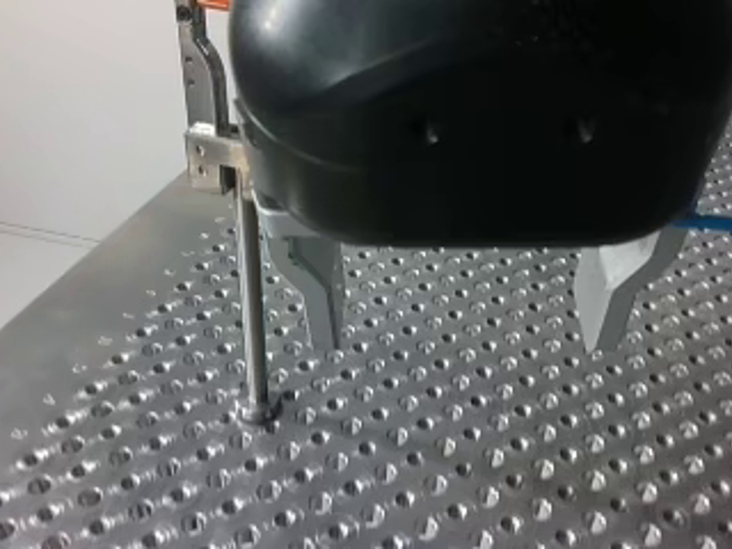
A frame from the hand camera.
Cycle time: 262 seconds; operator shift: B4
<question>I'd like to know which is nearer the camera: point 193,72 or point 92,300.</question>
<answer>point 193,72</answer>
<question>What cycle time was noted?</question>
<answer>262 seconds</answer>
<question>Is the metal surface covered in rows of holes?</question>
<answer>Yes, the metal surface has many rows of holes.</answer>
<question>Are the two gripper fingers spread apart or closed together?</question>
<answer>Spread apart</answer>
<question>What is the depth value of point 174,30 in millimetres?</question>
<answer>about 1267 mm</answer>
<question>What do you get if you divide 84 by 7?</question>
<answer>Dividing 84 by 7 gives 12.</answer>
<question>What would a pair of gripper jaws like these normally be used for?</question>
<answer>They are used to grasp and hold objects.</answer>
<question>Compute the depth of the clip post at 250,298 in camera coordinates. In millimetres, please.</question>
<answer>about 264 mm</answer>
